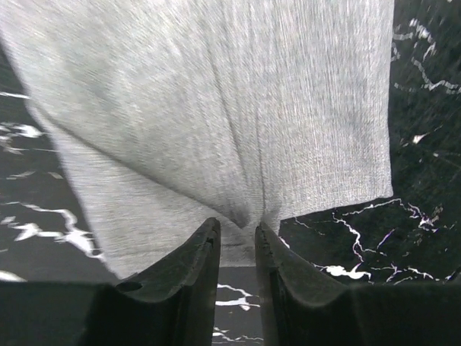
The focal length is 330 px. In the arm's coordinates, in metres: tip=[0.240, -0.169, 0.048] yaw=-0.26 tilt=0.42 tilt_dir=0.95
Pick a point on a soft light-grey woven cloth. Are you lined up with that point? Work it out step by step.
Soft light-grey woven cloth: pixel (208, 104)
Spot straight below the gripper: (227, 192)
Offset right in the image ~ -0.008 m
Offset up in the image ~ 0.047 m
Image right, in the arm's axes = (cos(yaw), sin(yaw)) = (cos(-0.26), sin(-0.26)) = (0.966, -0.257)
Image up, in the arm's axes = (-sin(yaw), cos(yaw)) = (0.257, 0.966)
Move = offset right * image right + offset up * image up = -0.008 * (0.966, -0.257) + 0.047 * (0.257, 0.966) = (0.004, 0.047) m
Target = tip + move = (0.240, -0.169) + (0.004, 0.047) = (0.244, -0.122) m
Distance to move = sqrt(0.004**2 + 0.047**2) = 0.047 m
Lined up (within 0.02 m)? 0.047 >= 0.02, so no
